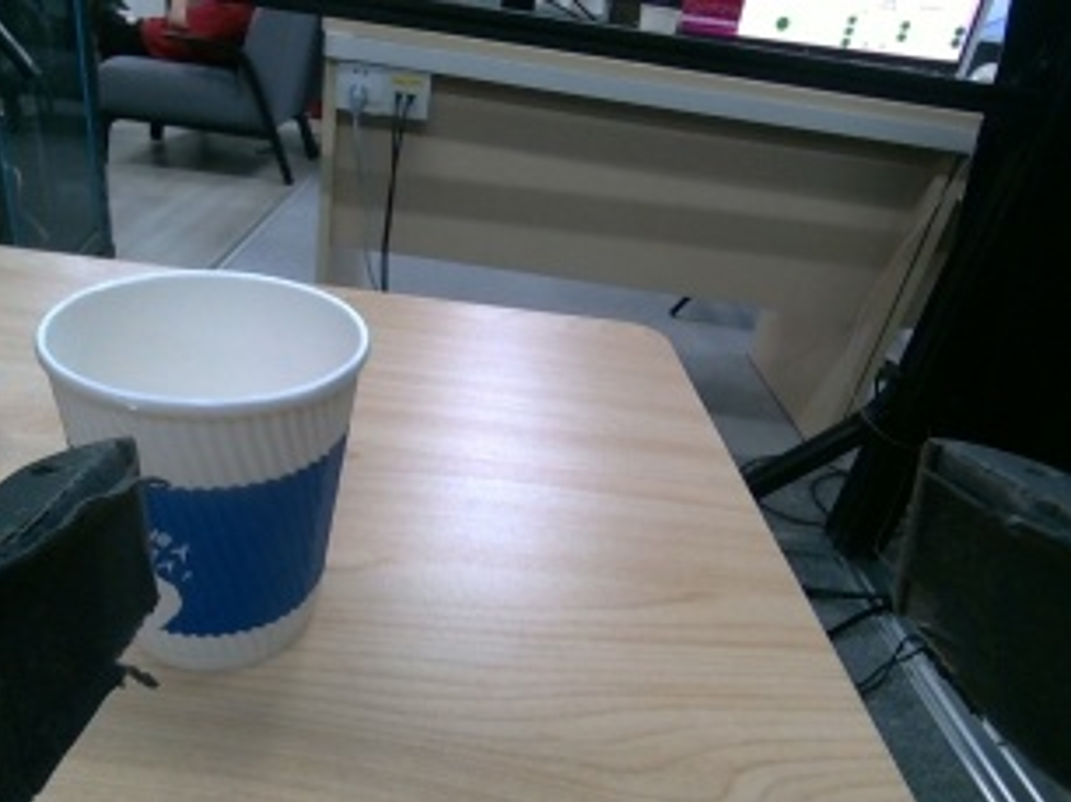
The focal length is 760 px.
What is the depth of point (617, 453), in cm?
34.4
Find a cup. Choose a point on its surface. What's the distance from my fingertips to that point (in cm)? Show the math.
Where the fingertips would meet: pixel (520, 463), depth ≈ 11.2 cm
Cup: pixel (201, 362), depth ≈ 22.4 cm
Forward = object depth − fingertip depth = 22.4 − 11.2 = 11.2 cm
Right of the fingertips ≈ -8.5 cm
Down from the fingertips ≈ -2.3 cm
Distance = √(forward² + right² + down²) = √(11.2² + (-8.5)² + (-2.3)²) = 14.2 cm
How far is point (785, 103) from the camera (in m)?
1.373
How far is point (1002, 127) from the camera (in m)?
1.083
